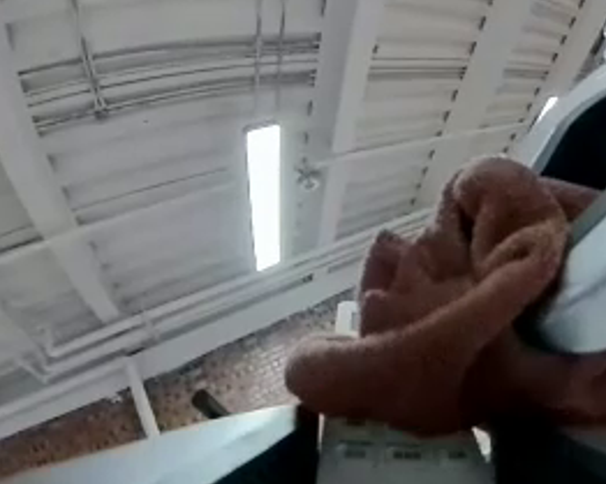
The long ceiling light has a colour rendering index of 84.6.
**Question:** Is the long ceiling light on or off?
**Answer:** It is on.

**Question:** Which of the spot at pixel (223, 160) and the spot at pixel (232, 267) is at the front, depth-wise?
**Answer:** The spot at pixel (223, 160).

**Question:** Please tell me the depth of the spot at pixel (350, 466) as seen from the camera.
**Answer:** 0.06 meters.

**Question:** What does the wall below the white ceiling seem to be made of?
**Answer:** Brown brick.

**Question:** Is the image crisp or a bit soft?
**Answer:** The image is a bit soft and grainy, with little fine detail.

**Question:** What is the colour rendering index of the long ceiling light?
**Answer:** The long ceiling light has a colour rendering index of 84.6.

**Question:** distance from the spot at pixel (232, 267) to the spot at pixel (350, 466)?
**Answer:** 3.42 meters.

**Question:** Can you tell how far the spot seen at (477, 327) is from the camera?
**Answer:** 0.08 meters.

